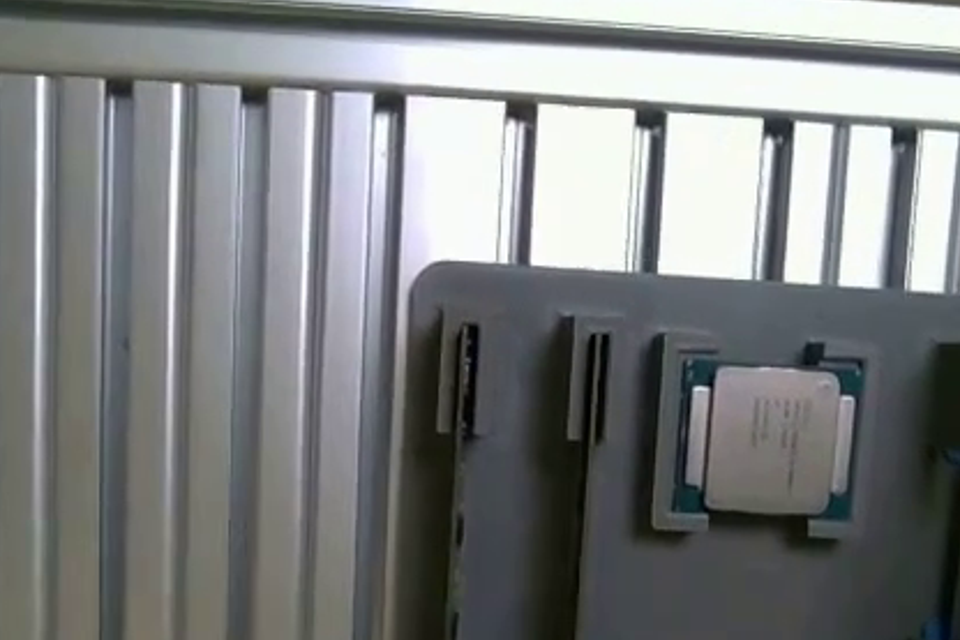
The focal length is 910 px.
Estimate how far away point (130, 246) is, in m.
0.281
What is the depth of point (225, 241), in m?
0.279
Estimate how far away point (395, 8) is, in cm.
27.0
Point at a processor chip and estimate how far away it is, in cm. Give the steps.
Pixel: (774, 447)
Endpoints: (773, 514), (779, 369)
Size in pixels = sqrt((779 - 773)^2 + (514 - 369)^2) = 145 px
Physical size ≈ 4.3 cm
Depth = focal length * physical size / size in pixels = 910 * 4.3 / 145 = 27.0 cm
